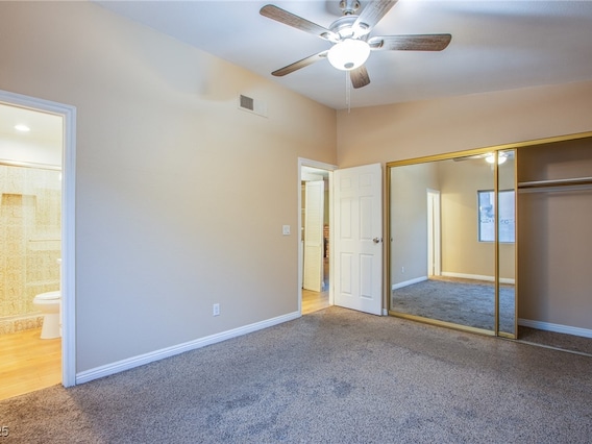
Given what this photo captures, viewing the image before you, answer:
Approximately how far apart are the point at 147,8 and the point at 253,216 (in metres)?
2.06

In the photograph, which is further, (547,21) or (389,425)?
(547,21)

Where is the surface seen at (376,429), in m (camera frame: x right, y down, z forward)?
(0.47, 1.21, 1.84)

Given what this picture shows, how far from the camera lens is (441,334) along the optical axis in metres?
3.51

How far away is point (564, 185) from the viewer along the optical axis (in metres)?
3.42

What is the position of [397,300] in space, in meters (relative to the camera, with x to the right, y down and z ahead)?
(1.37, 1.07, 4.28)

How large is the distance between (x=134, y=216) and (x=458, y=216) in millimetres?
3869

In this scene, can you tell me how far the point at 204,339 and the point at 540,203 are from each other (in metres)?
3.91

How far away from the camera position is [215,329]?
3132mm

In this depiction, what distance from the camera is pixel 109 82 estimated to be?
96.0 inches

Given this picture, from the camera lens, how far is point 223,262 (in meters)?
3.19

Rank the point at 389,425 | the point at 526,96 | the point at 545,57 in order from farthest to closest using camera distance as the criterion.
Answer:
the point at 526,96 > the point at 545,57 > the point at 389,425

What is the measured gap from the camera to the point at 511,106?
11.3 ft

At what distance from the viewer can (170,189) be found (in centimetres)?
279

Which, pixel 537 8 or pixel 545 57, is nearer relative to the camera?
pixel 537 8

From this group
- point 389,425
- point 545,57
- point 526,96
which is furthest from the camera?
point 526,96

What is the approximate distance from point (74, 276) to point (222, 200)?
1434 mm

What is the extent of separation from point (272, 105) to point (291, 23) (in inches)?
72.9

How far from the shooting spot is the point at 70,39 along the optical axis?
2231 mm

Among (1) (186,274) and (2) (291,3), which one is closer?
(2) (291,3)

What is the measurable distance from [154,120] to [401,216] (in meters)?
3.29

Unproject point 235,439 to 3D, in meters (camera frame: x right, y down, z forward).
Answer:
(-0.34, 1.21, 1.73)

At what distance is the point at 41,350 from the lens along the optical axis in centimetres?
295
